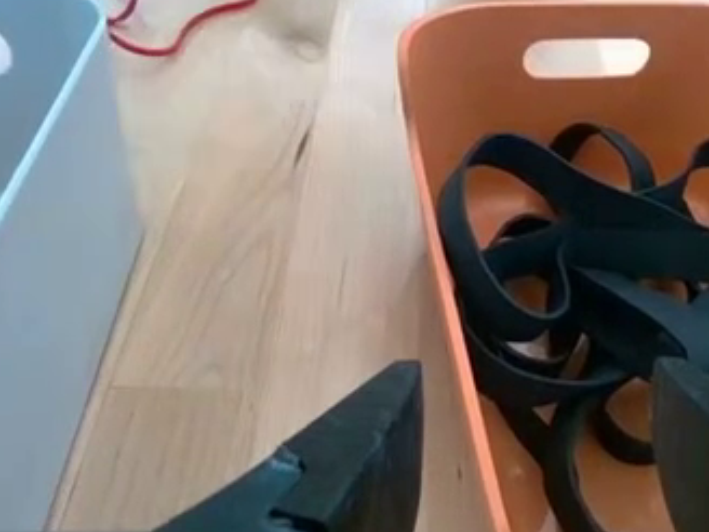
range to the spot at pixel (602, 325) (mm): 197
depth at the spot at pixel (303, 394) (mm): 221
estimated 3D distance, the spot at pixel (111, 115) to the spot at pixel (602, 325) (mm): 160
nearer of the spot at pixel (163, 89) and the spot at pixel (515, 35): spot at pixel (515, 35)
